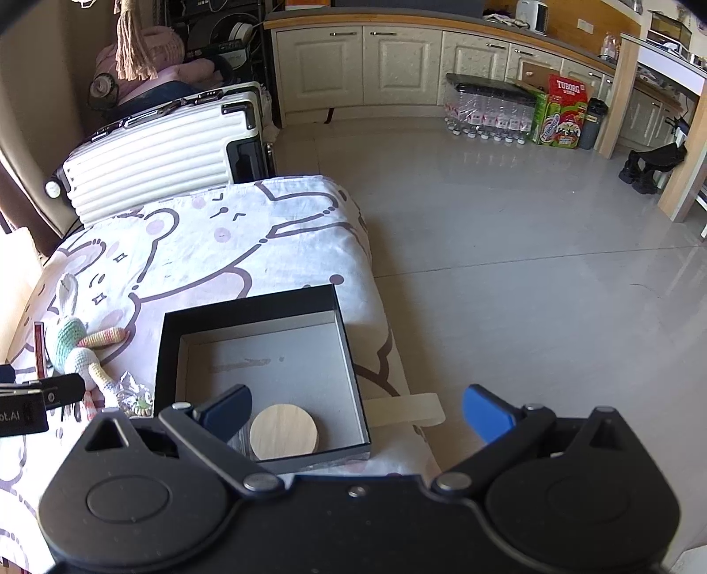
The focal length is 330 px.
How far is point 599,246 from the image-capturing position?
781 millimetres

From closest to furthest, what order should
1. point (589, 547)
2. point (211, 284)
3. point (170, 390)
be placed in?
point (589, 547) → point (170, 390) → point (211, 284)

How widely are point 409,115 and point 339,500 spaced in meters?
1.620

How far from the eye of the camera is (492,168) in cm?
101.8

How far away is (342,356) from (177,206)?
457mm

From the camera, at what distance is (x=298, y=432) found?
293 mm

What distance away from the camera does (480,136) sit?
4.072 feet

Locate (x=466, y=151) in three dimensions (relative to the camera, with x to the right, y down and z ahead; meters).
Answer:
(0.395, -0.588, 1.094)

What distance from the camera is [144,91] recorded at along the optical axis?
555mm

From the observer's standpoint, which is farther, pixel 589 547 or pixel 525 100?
pixel 525 100

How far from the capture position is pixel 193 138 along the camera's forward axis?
489 millimetres

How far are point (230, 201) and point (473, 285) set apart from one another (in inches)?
19.79

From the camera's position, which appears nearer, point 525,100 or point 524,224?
point 524,224

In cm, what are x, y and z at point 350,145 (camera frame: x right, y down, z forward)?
(-3.8, -57.9, 107.4)

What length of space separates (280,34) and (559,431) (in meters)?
1.443

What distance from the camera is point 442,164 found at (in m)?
1.002

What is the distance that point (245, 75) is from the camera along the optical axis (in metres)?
1.021

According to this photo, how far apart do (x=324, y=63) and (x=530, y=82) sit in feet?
3.476

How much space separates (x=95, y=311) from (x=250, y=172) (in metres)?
0.386

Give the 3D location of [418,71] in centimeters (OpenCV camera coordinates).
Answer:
(25.8, -107.8, 120.0)

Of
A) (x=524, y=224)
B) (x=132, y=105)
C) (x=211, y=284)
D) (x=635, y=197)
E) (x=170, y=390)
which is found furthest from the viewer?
(x=635, y=197)

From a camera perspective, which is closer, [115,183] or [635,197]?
[115,183]

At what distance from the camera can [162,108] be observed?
1.608 feet
